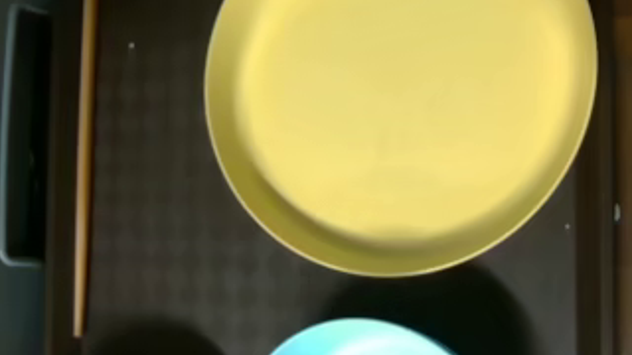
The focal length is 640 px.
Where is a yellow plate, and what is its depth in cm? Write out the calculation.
Pixel: (401, 56)
Opposite edges: (206, 75), (595, 75)
Size in the image = 595 − 206 = 389 px
Physical size ≈ 18.4 cm
Distance from the camera = focal length × physical size ÷ size in the image = 640 × 18.4 ÷ 389 = 30.3 cm
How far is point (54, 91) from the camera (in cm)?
37.8
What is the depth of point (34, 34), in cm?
37.0
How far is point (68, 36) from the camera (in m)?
0.377
